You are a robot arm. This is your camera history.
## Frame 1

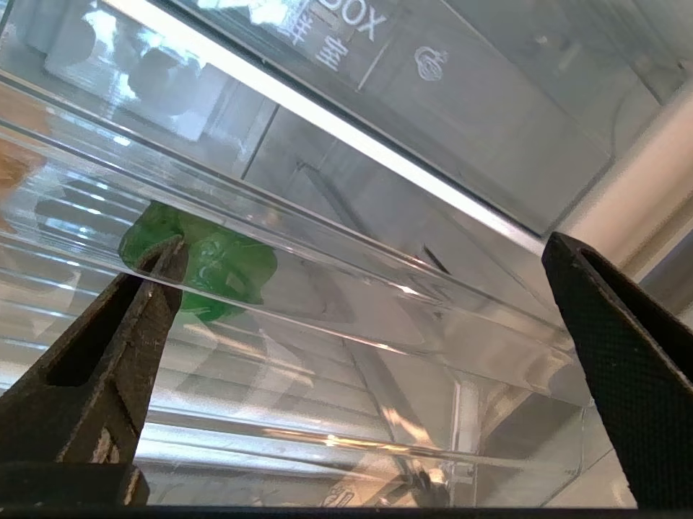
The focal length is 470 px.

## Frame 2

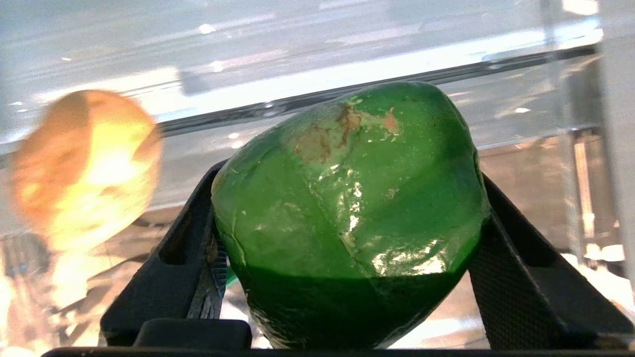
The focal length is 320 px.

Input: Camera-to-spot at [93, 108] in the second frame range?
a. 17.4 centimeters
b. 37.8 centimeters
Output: a
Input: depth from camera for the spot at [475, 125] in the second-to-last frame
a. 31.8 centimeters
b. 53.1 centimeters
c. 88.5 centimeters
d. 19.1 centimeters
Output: a
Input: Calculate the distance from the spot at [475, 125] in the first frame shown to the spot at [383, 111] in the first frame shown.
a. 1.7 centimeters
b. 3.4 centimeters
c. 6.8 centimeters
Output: c
